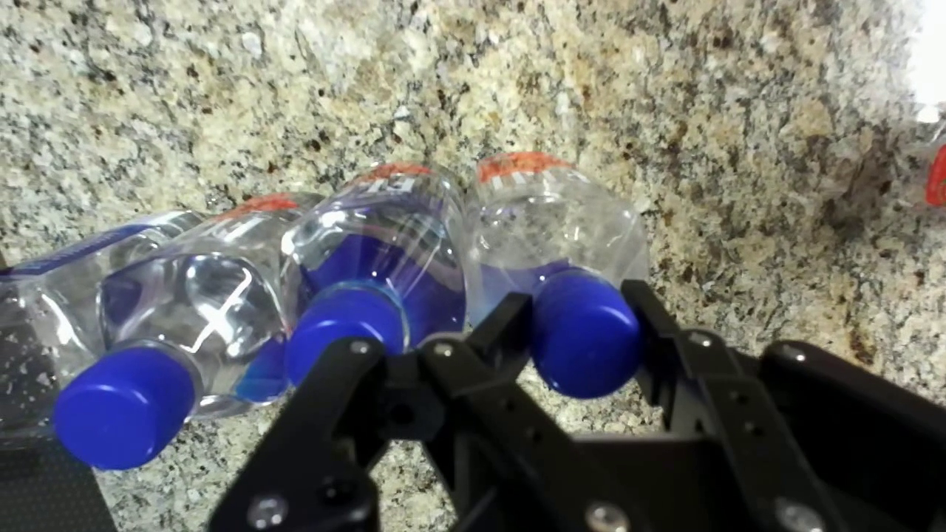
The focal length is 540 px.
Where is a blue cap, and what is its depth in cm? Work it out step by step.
Pixel: (126, 401)
Endpoints: (87, 369), (163, 446)
Size in pixels = √((163 − 87)² + (446 − 369)²) = 108 px
Real size ≈ 2.9 cm
Distance = focal length × real size / size in pixels = 540 × 2.9 / 108 = 14.5 cm
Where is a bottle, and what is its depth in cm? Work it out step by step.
Pixel: (198, 304)
Endpoints: (157, 252), (236, 414)
Size in pixels = √((236 − 157)² + (414 − 252)²) = 180 px
Real size ≈ 6.2 cm
Distance = focal length × real size / size in pixels = 540 × 6.2 / 180 = 18.6 cm
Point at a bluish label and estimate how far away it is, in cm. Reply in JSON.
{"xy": [100, 241], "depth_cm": 23.3}
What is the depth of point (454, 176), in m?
0.31
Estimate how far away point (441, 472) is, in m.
0.12
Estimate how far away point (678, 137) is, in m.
0.30
